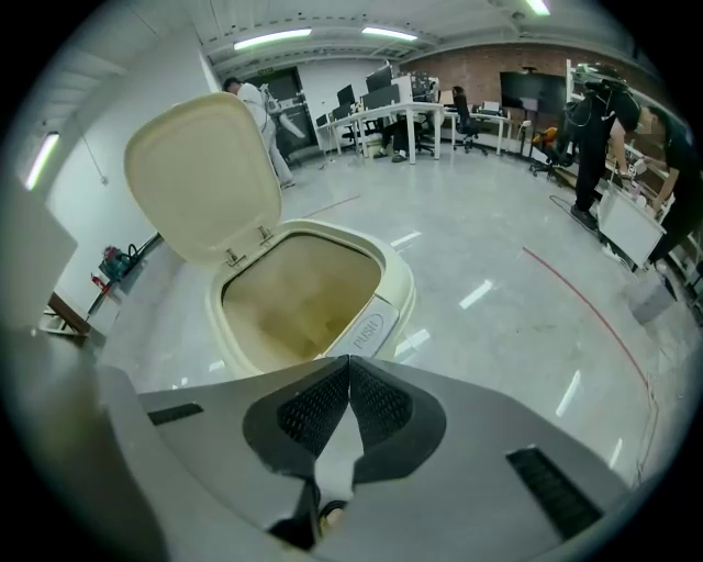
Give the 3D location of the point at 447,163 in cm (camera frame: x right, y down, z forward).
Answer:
(115.5, -140.3, 159.8)

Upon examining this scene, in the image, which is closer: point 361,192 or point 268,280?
point 268,280

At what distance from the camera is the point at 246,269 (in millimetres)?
249

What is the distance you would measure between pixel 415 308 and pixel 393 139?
240.5 cm

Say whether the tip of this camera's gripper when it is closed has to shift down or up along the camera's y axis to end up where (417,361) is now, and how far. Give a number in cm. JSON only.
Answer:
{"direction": "down", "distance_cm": 18.2}

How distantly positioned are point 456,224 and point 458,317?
573 millimetres

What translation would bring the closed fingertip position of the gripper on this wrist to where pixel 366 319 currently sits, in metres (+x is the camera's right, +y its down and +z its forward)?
(0.018, -0.022, 0.019)

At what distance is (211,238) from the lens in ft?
0.675

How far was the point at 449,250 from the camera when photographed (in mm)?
679

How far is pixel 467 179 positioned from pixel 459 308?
1.406 meters

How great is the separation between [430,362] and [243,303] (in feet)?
1.564

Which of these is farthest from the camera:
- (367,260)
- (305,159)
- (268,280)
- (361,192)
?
(305,159)

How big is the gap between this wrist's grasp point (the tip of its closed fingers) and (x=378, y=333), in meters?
0.033

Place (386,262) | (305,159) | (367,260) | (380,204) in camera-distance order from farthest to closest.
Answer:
(305,159), (380,204), (367,260), (386,262)

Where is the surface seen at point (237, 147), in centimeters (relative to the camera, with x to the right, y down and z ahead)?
(-16.0, -18.5, 16.9)

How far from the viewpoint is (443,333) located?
1.513ft

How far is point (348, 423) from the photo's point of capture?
0.348 meters

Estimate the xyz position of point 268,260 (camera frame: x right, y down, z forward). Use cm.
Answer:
(-14.4, -3.2, 27.0)

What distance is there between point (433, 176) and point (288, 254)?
1650 mm

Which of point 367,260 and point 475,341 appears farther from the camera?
point 475,341

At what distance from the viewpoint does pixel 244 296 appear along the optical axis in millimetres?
245

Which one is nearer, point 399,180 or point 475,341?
point 475,341

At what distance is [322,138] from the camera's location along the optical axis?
3.342 m

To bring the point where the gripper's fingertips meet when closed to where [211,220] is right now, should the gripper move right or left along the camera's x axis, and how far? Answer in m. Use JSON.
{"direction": "left", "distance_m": 0.200}

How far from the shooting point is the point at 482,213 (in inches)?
32.40

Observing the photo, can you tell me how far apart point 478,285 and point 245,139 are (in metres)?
0.757

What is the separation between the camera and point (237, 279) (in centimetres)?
23.9
